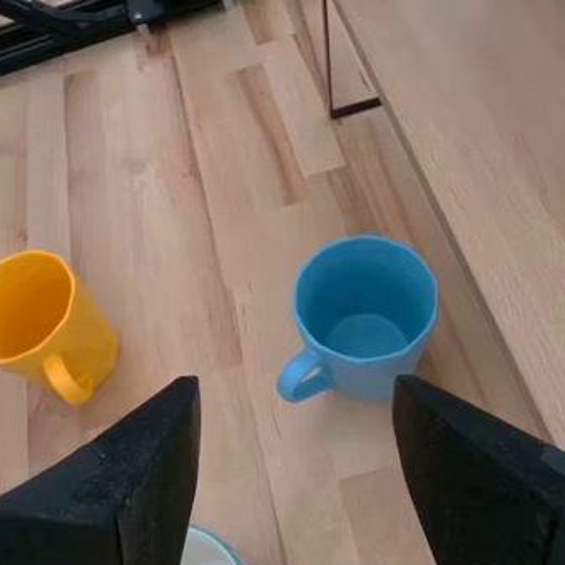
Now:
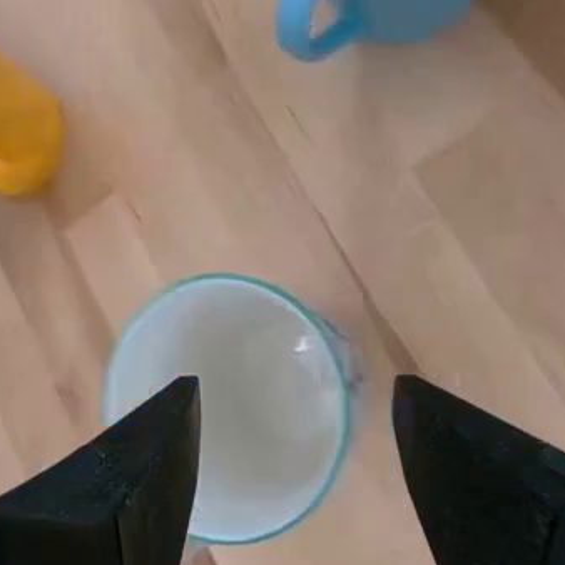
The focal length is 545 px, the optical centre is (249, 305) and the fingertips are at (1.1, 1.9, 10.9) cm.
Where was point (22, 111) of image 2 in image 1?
[96, 349]
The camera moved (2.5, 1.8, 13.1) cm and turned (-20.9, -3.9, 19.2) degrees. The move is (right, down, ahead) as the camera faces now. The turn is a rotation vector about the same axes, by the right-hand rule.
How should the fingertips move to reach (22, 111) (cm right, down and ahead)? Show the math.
In image 1: (96, 349)
Lens distortion: small
Without the rotation = (96, 349) rotated by (20.9, 3.9, -19.2) degrees = (122, 194)
Parallax in x = 122 - 22 = 100 px
Pixels from centre = 122 - 249 = -127 px
Depth = (focal length * move right - pixels from centre * move ahead) / parallax = (545 * 2.5 - (-127) * 13.1) / 100 = (1362.5 - (-1663.7)) / 100 = 3026.2 / 100 = 30.3 cm
Right of the camera = (x - centre x) * depth / focal length = (22 - 249) * 30.3 / 545 = -12.6 cm
Down from the camera = (y - centre y) * depth / focal length = (111 - 305) * 30.3 / 545 = -10.8 cm
Offset = (right, down, depth) - fingertips = (-12.6, -10.8, 30.3) - (1.1, 1.9, 10.9) = (-13.7, -12.7, 19.4) cm
Would the fingertips close on that exact spot? no
